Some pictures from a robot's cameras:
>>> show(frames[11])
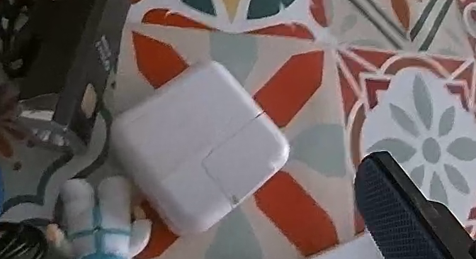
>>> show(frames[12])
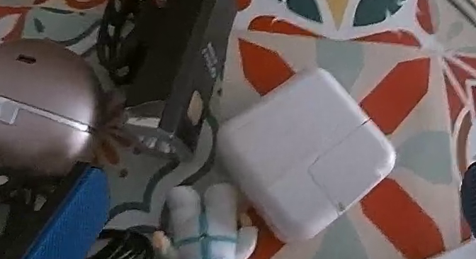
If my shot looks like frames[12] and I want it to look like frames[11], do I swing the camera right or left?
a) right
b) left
a
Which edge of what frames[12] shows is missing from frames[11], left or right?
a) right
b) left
b
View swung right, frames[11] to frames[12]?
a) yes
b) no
b
